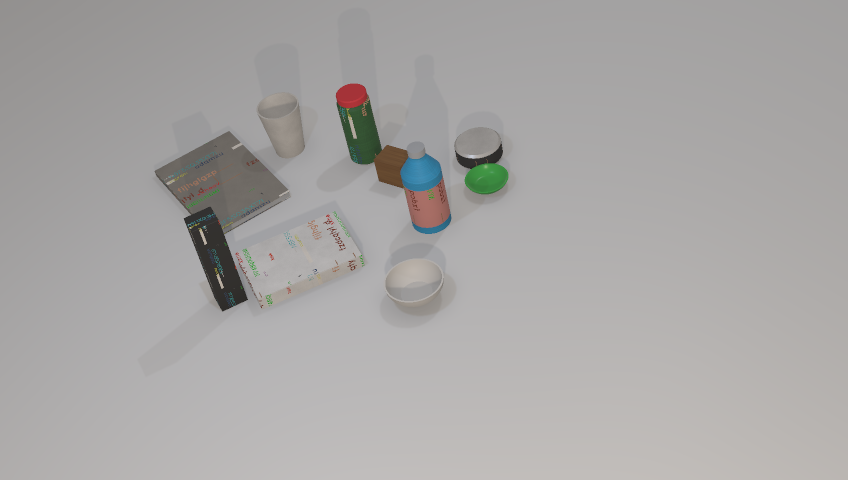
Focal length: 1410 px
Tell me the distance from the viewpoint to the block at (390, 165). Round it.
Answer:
About 2.5 metres
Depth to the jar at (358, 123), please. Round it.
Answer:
About 2.5 metres
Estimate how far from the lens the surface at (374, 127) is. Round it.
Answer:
About 2.6 metres
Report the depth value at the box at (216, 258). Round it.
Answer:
About 2.3 metres
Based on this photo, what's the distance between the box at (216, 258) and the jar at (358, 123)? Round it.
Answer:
About 0.4 metres
